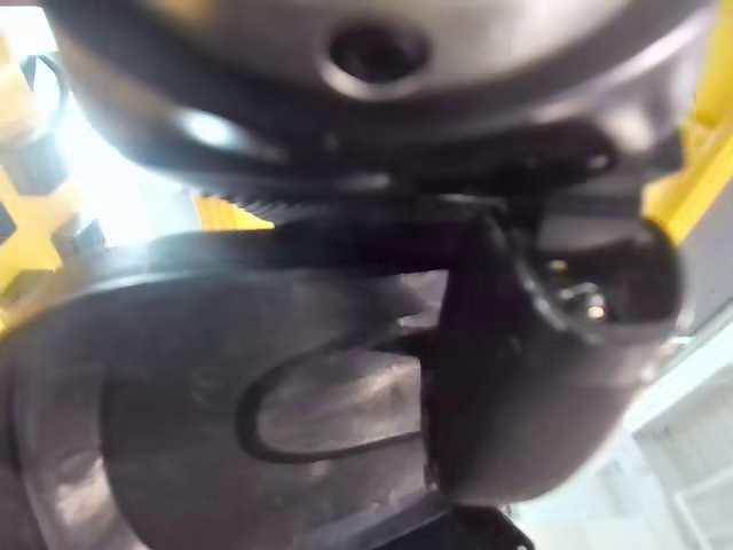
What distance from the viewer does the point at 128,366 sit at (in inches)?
2.66

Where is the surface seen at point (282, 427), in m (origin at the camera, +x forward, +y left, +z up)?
(0.085, 0.025, -0.033)

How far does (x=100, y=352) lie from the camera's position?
6.5 cm

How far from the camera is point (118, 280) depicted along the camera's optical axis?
0.198 feet

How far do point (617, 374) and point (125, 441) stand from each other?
0.316ft

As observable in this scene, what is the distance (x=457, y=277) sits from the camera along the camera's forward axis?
2.55 inches

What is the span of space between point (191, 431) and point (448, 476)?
0.062 meters

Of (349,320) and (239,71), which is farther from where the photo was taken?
(349,320)

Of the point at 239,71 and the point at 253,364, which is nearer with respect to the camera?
the point at 239,71

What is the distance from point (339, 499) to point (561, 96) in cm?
10.9

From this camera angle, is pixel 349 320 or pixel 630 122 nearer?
pixel 630 122

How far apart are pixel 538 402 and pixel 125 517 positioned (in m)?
0.102

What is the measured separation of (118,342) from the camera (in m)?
0.065

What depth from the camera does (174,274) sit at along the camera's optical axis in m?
0.062

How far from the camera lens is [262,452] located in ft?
0.285

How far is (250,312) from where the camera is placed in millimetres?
70

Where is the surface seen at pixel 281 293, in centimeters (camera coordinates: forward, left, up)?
(6.9, 2.1, 0.0)

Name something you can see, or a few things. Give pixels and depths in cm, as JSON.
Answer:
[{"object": "housing", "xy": [229, 401], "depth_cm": 7.7}]
